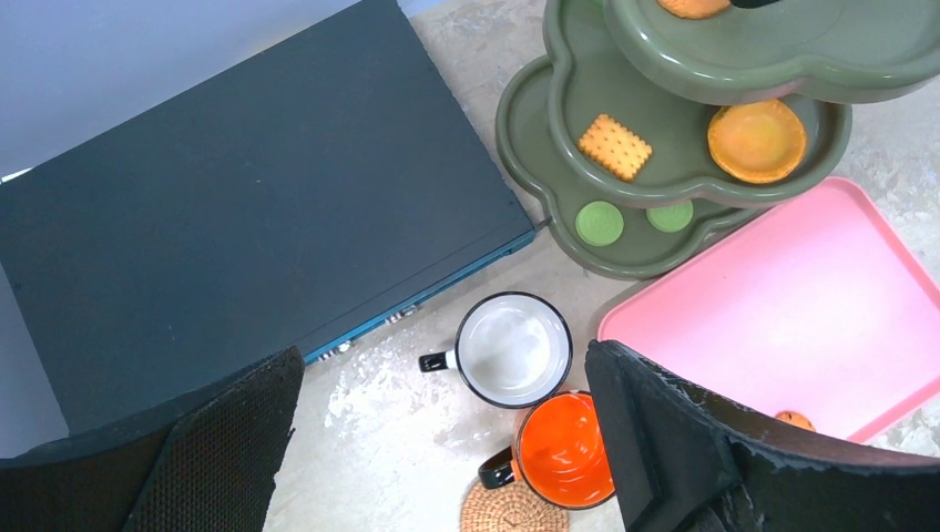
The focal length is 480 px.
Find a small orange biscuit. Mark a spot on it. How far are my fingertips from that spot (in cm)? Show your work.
Where the fingertips would meet: pixel (452, 351), depth ≈ 14.8 cm
Small orange biscuit: pixel (612, 144), depth ≈ 33.7 cm
Forward = object depth - fingertip depth = 33.7 - 14.8 = 18.9 cm
Right of the fingertips ≈ 10.4 cm
Down from the fingertips ≈ -11.4 cm
Total distance = sqrt(forward^2 + right^2 + down^2) = sqrt(18.9^2 + 10.4^2 + (-11.4)^2) = 24.4 cm
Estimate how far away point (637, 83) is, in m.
0.342
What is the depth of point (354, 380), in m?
0.454
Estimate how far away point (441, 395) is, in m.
0.450
